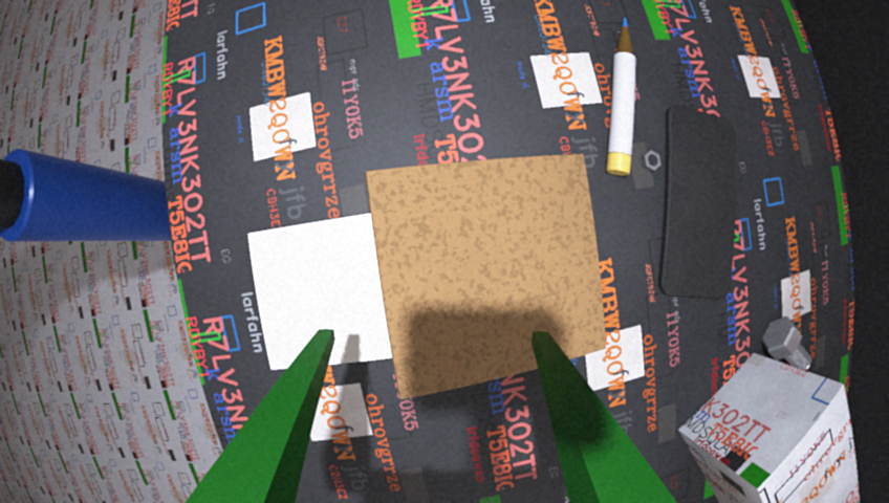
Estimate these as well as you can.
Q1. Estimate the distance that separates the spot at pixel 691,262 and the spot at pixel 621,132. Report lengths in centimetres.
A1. 11

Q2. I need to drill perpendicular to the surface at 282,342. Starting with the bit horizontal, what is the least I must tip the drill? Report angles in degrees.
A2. 90

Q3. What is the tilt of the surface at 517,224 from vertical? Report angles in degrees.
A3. 78

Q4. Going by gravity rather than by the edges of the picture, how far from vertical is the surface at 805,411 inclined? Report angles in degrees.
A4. 0

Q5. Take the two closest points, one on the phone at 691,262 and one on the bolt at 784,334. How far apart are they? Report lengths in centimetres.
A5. 7

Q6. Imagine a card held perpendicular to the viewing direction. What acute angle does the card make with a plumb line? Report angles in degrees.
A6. 88

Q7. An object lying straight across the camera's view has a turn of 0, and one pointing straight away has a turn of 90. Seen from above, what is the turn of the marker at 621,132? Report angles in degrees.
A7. 81

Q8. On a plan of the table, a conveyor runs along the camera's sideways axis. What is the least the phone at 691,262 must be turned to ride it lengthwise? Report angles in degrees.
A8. 85

